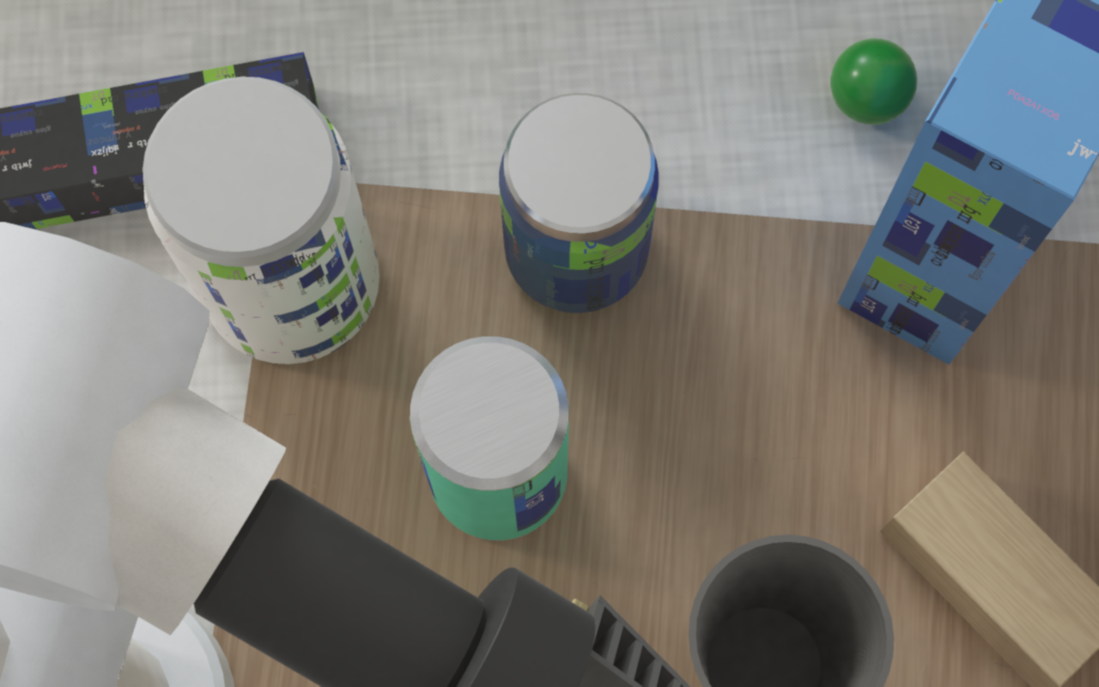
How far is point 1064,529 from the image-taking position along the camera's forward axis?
0.85 meters

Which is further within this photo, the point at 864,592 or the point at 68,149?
the point at 68,149

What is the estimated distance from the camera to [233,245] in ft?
2.40

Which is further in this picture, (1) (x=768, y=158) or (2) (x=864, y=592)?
(1) (x=768, y=158)

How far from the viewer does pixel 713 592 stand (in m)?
0.75

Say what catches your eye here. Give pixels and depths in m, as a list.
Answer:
- ball (873, 81): 0.872 m
- can (492, 436): 0.738 m

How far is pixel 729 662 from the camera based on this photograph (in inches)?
32.59

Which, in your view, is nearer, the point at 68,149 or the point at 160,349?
the point at 160,349

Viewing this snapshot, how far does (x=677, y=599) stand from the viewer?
2.757 feet

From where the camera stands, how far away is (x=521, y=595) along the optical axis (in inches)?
21.19

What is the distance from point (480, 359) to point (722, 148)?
0.22 metres

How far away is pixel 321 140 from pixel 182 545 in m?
0.27

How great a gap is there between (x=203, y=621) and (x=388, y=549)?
1.055 ft

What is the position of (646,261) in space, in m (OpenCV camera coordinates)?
(0.048, -0.040, 0.877)

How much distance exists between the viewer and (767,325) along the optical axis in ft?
2.88

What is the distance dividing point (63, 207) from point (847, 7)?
1.344 feet

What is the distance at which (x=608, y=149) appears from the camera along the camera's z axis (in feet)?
2.57

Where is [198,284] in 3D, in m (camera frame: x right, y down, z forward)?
(-0.152, -0.025, 0.775)
